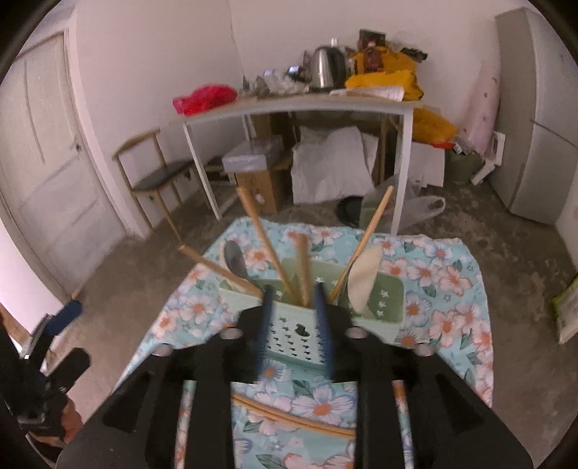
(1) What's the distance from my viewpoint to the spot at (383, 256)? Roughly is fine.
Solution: 0.39 m or so.
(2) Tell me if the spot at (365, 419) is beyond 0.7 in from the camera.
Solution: Yes
